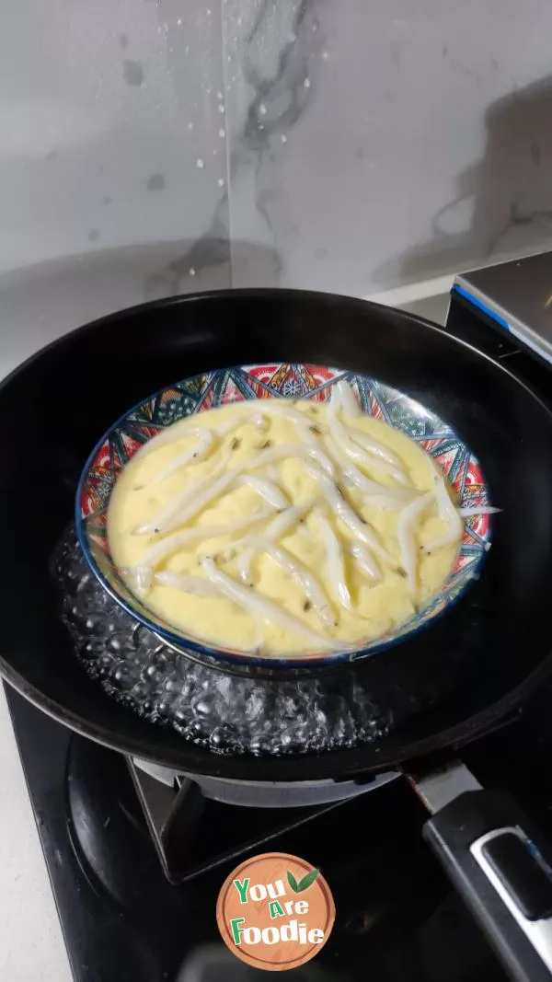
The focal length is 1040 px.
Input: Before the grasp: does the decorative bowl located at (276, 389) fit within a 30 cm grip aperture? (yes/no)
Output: Yes
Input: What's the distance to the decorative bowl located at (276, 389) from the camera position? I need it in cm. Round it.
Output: 56
